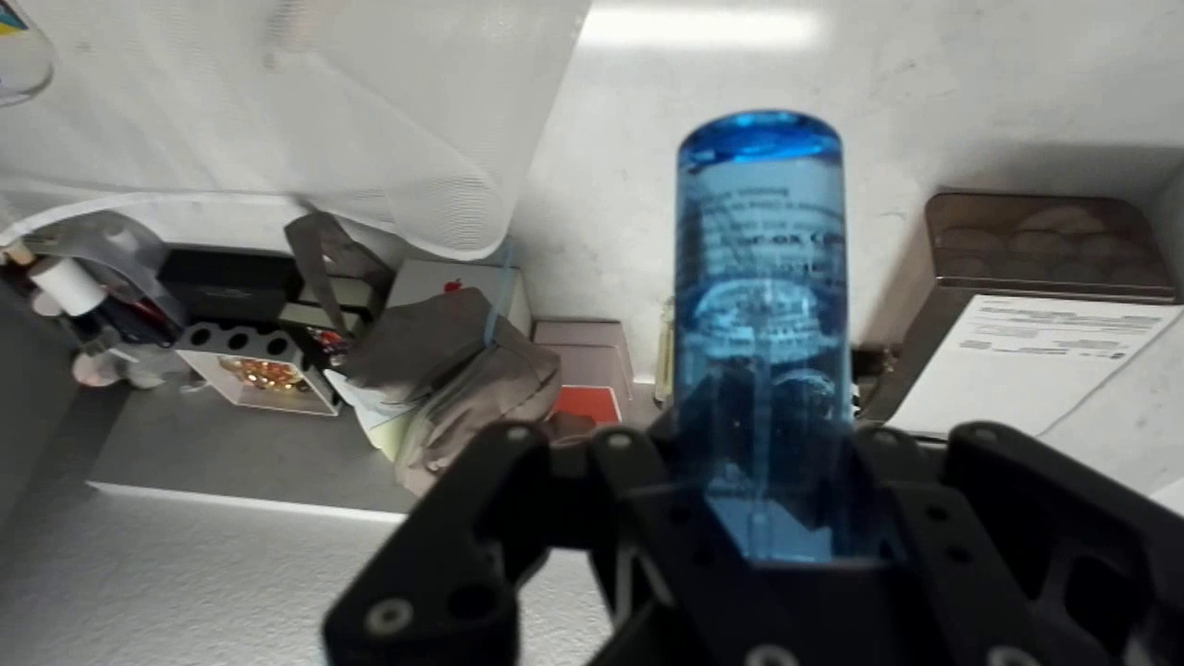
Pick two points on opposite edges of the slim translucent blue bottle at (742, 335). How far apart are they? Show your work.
True size ~ 3.3 cm
Edge pixels: (675, 335), (847, 335)
Size in pixels = 847 - 675 = 172 px
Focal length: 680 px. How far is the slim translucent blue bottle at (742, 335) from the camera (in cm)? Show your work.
Distance from the camera = focal length * true size / size in pixels = 680 * 3.3 / 172 = 13.0 cm
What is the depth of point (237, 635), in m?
0.584
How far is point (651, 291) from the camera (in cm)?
52.9
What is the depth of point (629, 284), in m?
0.524
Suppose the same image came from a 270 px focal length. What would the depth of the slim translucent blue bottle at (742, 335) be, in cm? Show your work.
Distance from the camera = focal length * true size / size in pixels = 270 * 3.3 / 172 = 5.2 cm
